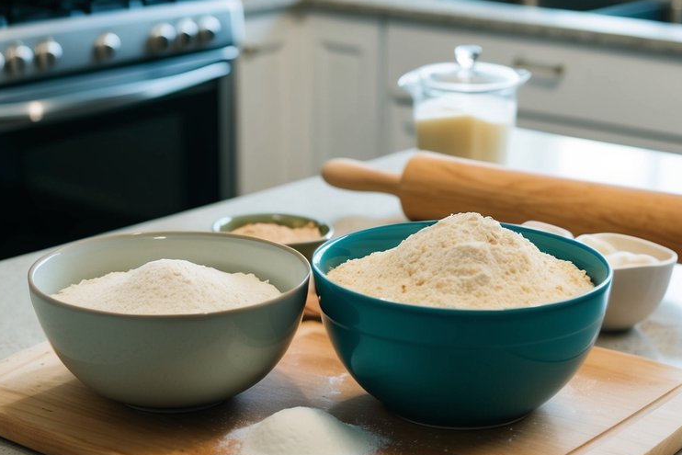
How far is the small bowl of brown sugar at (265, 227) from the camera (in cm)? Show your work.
Edge pixels: (213, 225), (331, 235)
Actual size ~ 12.2 cm
Size in the image = sqrt((331 - 213)**2 + (235 - 225)**2) = 118 px
Focal length ~ 1290 px
Depth = focal length * actual size / size in the image = 1290 * 12.2 / 118 = 133.4 cm
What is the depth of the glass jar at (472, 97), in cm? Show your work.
Edge pixels: (398, 79), (528, 79)
Actual size ~ 15.9 cm
Size in the image = 528 - 398 = 130 px
Depth = focal length * actual size / size in the image = 1290 * 15.9 / 130 = 157.8 cm
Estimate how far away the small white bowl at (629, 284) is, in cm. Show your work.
Edge pixels: (578, 237), (648, 317)
Actual size ~ 9.6 cm
Size in the image = sqrt((648 - 578)**2 + (317 - 237)**2) = 106 px
Depth = focal length * actual size / size in the image = 1290 * 9.6 / 106 = 116.8 cm
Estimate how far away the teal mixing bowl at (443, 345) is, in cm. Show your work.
Edge pixels: (313, 286), (611, 286)
Actual size ~ 20.6 cm
Size in the image = 611 - 313 = 298 px
Depth = focal length * actual size / size in the image = 1290 * 20.6 / 298 = 89.2 cm
